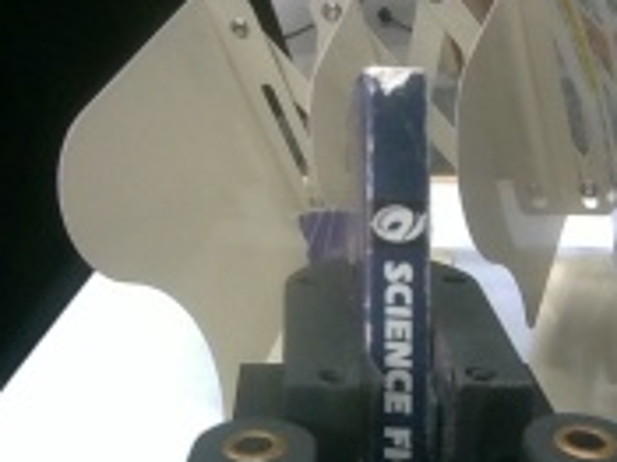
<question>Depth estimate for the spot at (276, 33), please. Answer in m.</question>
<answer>1.521</answer>
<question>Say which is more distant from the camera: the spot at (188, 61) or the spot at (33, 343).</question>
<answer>spot at (33, 343)</answer>
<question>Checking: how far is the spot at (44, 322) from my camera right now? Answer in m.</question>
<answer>1.505</answer>
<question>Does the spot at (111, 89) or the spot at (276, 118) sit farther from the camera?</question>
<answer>spot at (276, 118)</answer>
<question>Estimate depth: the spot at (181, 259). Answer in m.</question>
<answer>0.356</answer>
